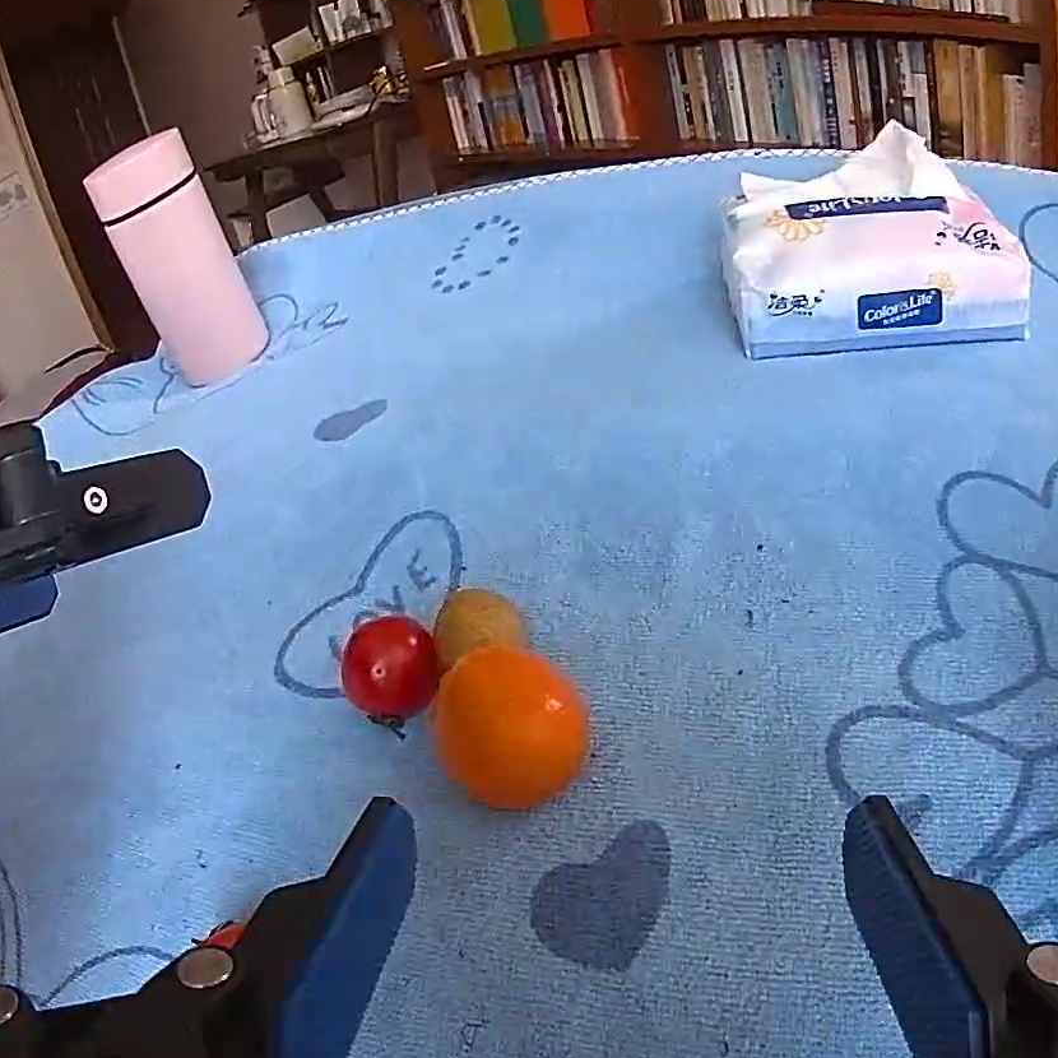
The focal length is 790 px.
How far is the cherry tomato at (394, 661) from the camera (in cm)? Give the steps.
True span ≈ 3.1 cm
Edge pixels: (360, 713), (421, 621)
Span in the image = √((421 - 360)² + (713 - 621)²) = 110 px
Distance = focal length × true span / span in the image = 790 × 3.1 / 110 = 22.3 cm
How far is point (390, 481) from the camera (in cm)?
29.4
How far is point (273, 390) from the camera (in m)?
0.378
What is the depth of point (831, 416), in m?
0.273
